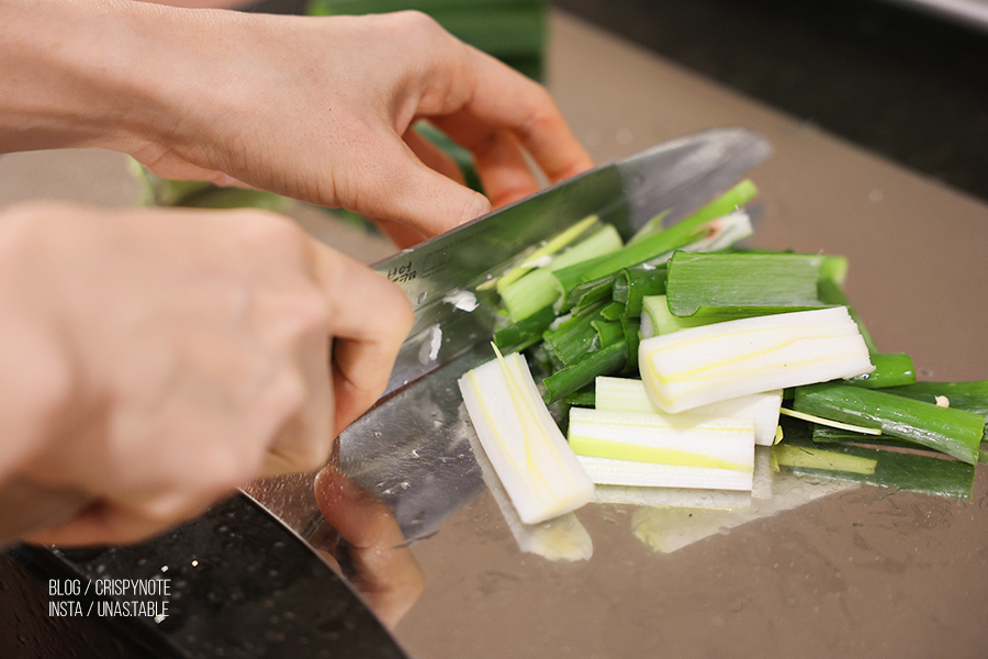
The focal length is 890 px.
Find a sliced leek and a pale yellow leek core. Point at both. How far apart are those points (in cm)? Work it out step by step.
Sliced leek: pixel (751, 357), depth ≈ 24.1 cm
Pale yellow leek core: pixel (523, 440), depth ≈ 24.3 cm
Offset across the image ≈ 6.5 cm
Depth offset = 24.3 − 24.1 = 0.2 cm
Distance = √(offset across the image² + depth offset²) = √(6.5² + 0.2²) = 6.5 cm
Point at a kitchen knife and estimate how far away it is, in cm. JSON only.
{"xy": [466, 325], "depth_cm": 28.0}
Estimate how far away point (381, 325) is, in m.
0.201
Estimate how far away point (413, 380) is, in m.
0.279
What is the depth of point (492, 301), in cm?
28.2
